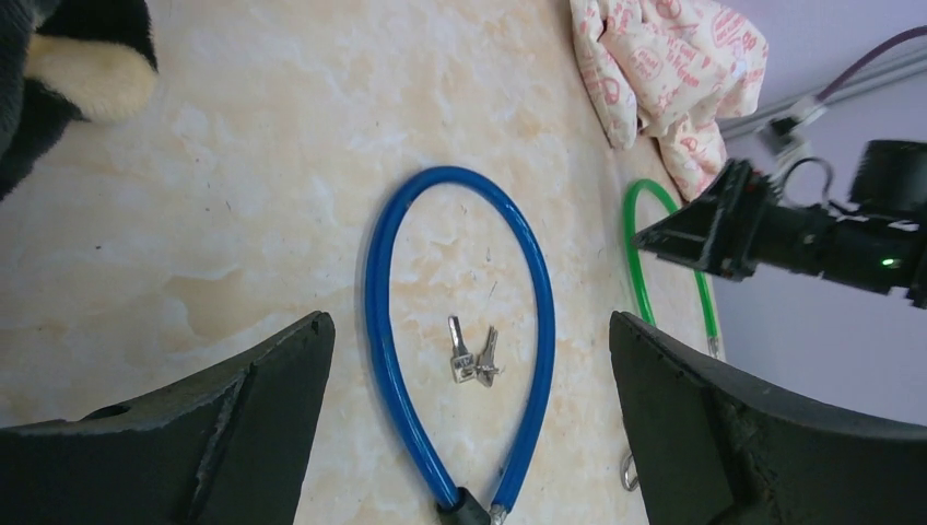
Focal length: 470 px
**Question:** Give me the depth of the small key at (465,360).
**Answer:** 29.6 centimetres

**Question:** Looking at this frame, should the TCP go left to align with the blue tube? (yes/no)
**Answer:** yes

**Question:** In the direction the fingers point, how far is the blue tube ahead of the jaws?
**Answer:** 16.4 centimetres

